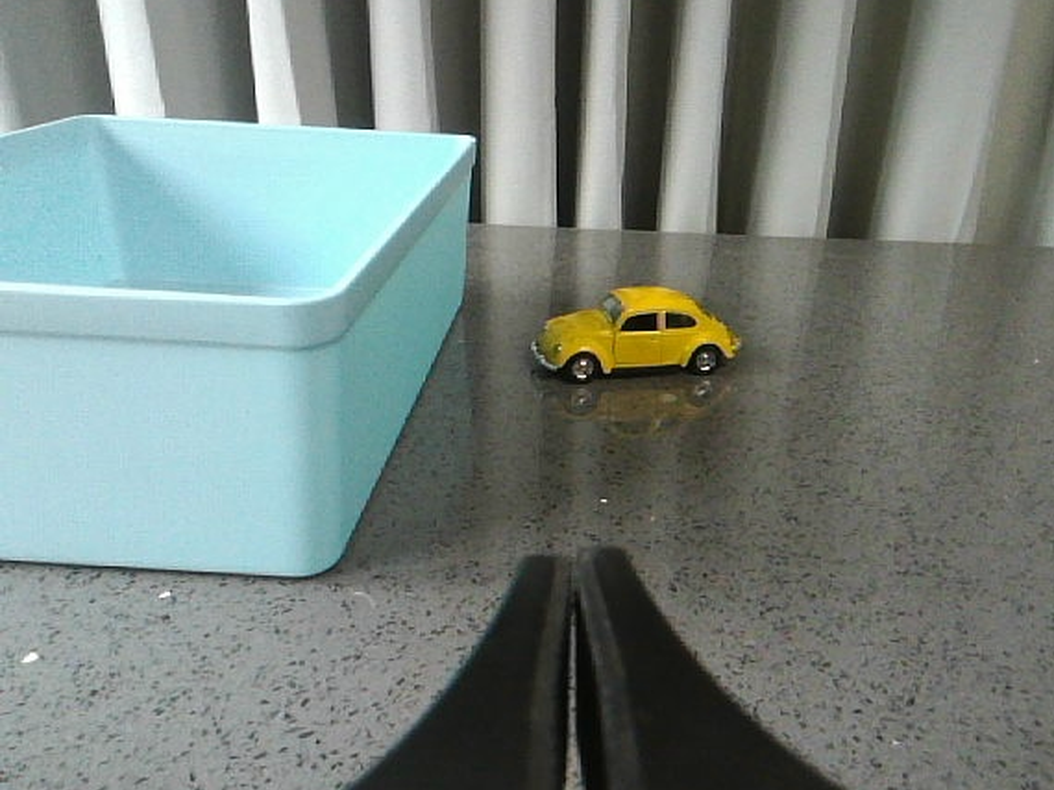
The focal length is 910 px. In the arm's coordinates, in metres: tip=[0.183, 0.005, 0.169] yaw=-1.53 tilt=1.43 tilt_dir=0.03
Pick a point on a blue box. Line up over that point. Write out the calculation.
Blue box: pixel (206, 313)
Going straight down, the gripper lands: below the picture
Offset right in the picture: about -0.105 m
Offset up in the picture: about 0.152 m
Picture right, in the arm's axes = (cos(yaw), sin(yaw)) = (cos(-1.53), sin(-1.53)) = (0.041, -0.999)
Picture up, in the arm's axes = (-sin(yaw), cos(yaw)) = (0.999, 0.041)
Move = offset right * picture right + offset up * picture up = -0.105 * (0.041, -0.999) + 0.152 * (0.999, 0.041) = (0.148, 0.111) m
Target = tip + move = (0.183, 0.005) + (0.148, 0.111) = (0.331, 0.116) m
Distance to move = sqrt(0.148^2 + 0.111^2) = 0.185 m
Lined up before moving (within 0.02 m)? 0.185 >= 0.02, so no
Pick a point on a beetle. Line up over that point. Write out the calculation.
Beetle: pixel (633, 333)
Going straight down, the gripper lands: below the picture
Offset right in the picture: about 0.037 m
Offset up in the picture: about 0.336 m
Picture right, in the arm's axes = (cos(yaw), sin(yaw)) = (cos(-1.53), sin(-1.53)) = (0.041, -0.999)
Picture up, in the arm's axes = (-sin(yaw), cos(yaw)) = (0.999, 0.041)
Move = offset right * picture right + offset up * picture up = 0.037 * (0.041, -0.999) + 0.336 * (0.999, 0.041) = (0.337, -0.023) m
Target = tip + move = (0.183, 0.005) + (0.337, -0.023) = (0.520, -0.018) m
Distance to move = sqrt(0.337^2 + (-0.023)^2) = 0.338 m
Lined up before moving (within 0.02 m)? 0.338 >= 0.02, so no
